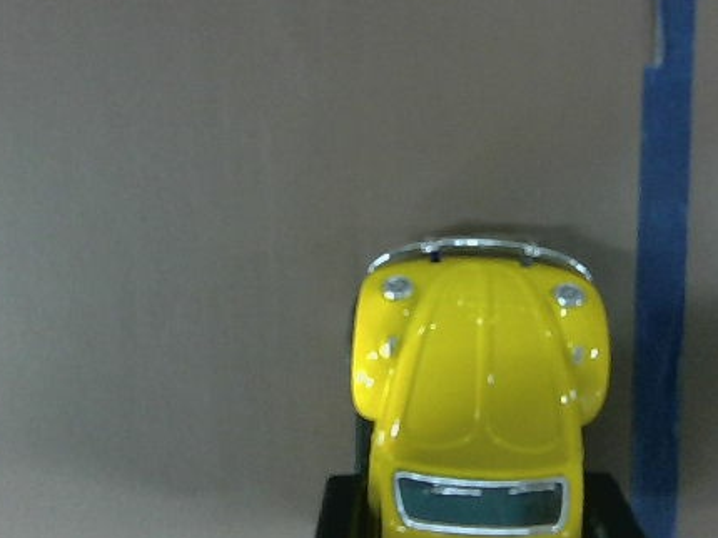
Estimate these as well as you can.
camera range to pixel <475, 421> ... 13 cm.
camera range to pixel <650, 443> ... 16 cm.
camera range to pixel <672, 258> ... 16 cm.
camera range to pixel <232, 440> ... 17 cm.
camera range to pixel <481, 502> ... 13 cm.
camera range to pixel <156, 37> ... 16 cm.
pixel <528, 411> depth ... 13 cm.
